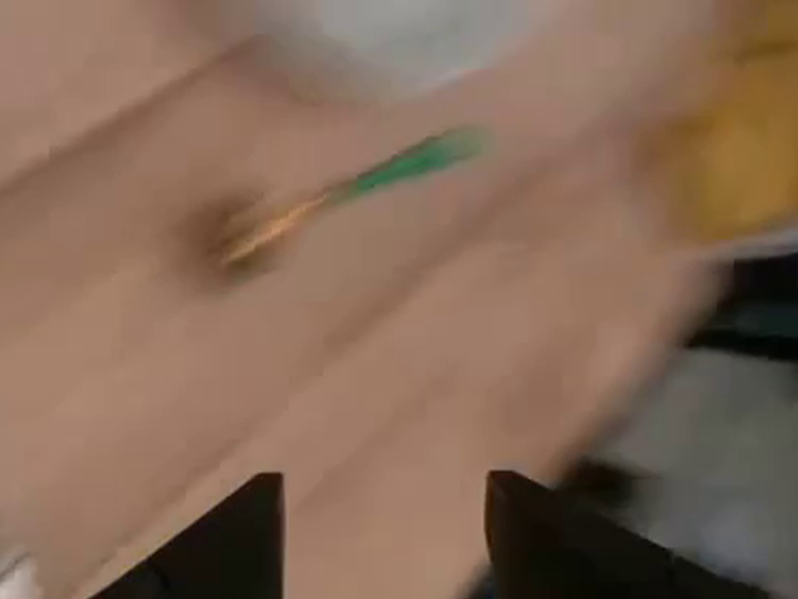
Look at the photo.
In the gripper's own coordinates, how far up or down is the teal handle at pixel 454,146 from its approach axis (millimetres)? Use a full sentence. To line the gripper up with the teal handle at pixel 454,146 in its own frame, it must move 53 mm up.
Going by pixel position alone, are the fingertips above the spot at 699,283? Nope.
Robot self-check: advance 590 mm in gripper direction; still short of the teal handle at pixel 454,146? nope
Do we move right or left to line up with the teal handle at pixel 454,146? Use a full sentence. Aligning the TCP with the teal handle at pixel 454,146 requires a shift to the right.
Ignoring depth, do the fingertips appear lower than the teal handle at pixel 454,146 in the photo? Yep.
